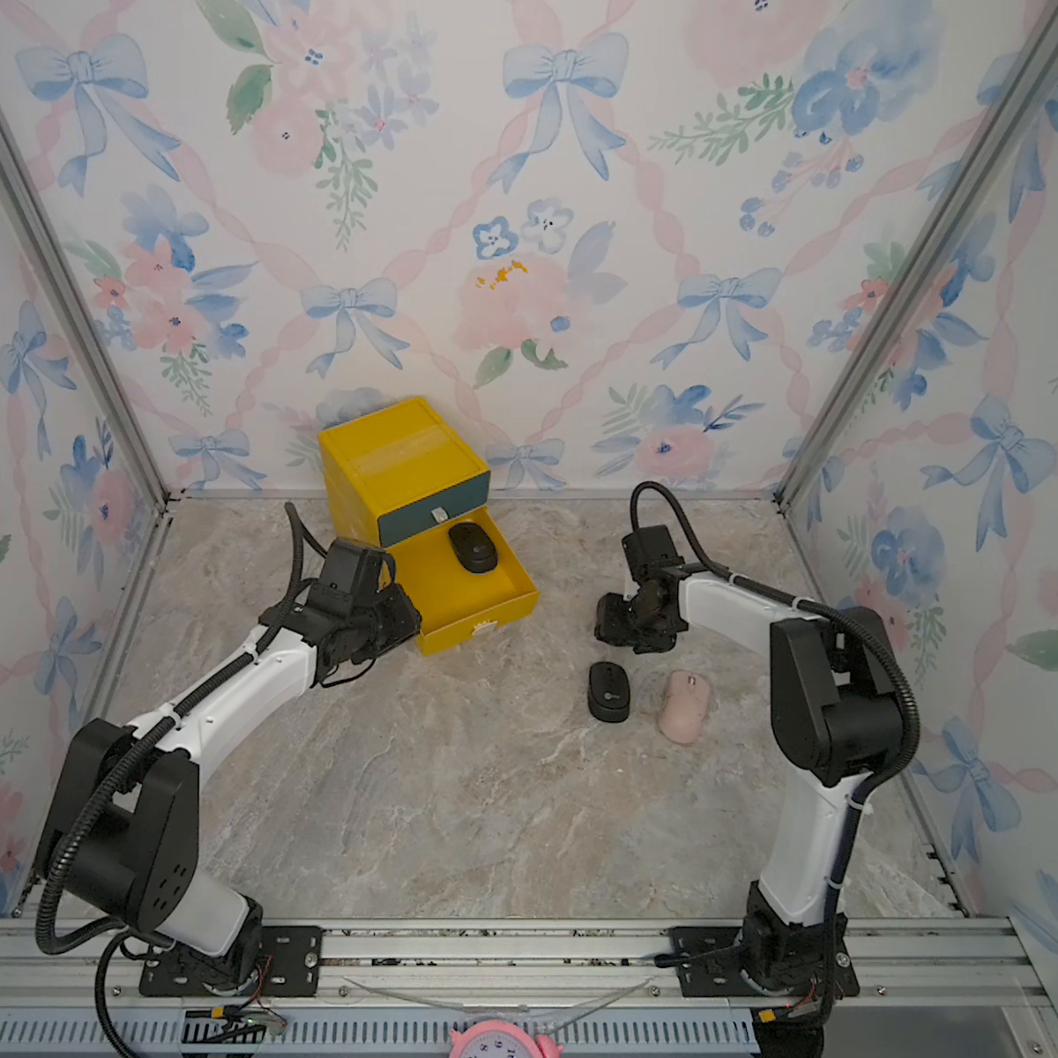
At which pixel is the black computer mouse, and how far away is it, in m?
(609, 682), 0.978 m
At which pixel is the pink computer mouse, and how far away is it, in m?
(682, 707), 0.942 m
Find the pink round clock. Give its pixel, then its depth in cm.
(484, 1038), 69.1 cm
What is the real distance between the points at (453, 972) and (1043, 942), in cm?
66.8
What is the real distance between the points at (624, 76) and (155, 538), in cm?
101.5
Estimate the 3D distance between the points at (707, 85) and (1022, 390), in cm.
52.3
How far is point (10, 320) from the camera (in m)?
0.86
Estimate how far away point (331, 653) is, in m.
0.64
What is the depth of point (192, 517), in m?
1.21
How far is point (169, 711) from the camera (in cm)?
47.8
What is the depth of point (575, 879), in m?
0.82
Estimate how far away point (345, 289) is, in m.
0.97
